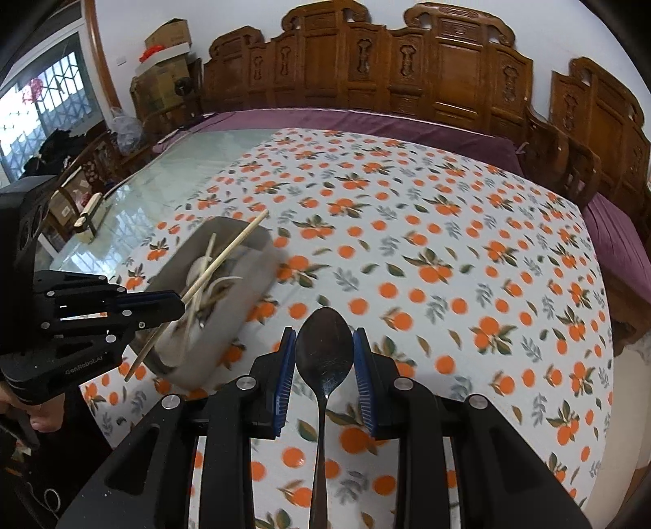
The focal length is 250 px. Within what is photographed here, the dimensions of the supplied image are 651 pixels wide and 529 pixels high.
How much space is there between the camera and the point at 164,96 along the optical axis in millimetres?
1206

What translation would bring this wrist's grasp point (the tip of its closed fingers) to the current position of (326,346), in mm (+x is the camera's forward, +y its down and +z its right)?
(-16, -3, 0)

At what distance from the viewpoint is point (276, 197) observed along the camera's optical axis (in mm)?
423

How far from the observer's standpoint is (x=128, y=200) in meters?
0.56

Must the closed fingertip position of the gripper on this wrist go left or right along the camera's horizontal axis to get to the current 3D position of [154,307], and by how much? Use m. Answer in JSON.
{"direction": "left", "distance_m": 0.119}

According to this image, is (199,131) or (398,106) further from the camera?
(199,131)

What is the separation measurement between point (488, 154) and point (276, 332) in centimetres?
95.3

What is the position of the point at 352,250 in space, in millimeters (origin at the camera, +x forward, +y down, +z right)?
(326, -32, 37)

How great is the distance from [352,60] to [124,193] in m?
1.18

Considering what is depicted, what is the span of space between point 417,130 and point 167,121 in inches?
65.30

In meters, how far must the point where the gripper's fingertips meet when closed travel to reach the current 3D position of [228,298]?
0.15

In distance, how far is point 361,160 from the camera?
18.83 inches

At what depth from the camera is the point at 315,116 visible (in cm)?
101.7

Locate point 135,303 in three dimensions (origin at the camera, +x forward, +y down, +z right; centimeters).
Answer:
(13.5, 2.0, -12.8)

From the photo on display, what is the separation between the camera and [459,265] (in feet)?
0.96

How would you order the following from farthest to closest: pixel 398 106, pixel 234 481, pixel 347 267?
pixel 398 106, pixel 347 267, pixel 234 481

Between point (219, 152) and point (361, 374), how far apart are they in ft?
2.42

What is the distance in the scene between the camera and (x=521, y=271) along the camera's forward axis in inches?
10.82

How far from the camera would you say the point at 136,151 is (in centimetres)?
128.7

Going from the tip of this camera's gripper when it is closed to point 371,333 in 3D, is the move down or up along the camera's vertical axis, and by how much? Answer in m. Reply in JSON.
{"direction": "down", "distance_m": 0.025}

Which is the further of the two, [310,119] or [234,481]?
[310,119]

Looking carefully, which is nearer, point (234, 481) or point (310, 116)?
point (234, 481)

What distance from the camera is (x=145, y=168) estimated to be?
700 mm

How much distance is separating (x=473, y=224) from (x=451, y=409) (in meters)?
0.35

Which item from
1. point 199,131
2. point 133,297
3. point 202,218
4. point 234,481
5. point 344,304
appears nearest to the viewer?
point 234,481

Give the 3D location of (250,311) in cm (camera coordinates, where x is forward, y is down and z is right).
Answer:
(28.2, 4.2, -8.5)

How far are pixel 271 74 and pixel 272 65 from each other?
0.207ft
